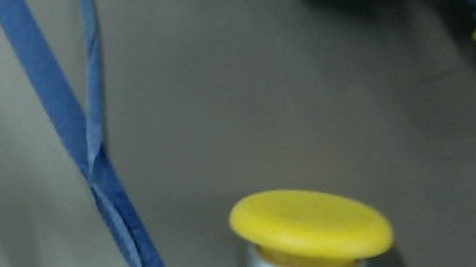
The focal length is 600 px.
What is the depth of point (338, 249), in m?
0.140
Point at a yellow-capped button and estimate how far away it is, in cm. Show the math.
Location: (301, 228)
Edge pixels: (230, 222), (392, 239)
Size in pixels = √((392 − 230)² + (239 − 222)²) = 163 px
Real size ≈ 3.9 cm
Distance = focal length × real size / size in pixels = 600 × 3.9 / 163 = 14.4 cm
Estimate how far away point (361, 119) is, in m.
0.168
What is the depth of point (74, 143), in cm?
17.9
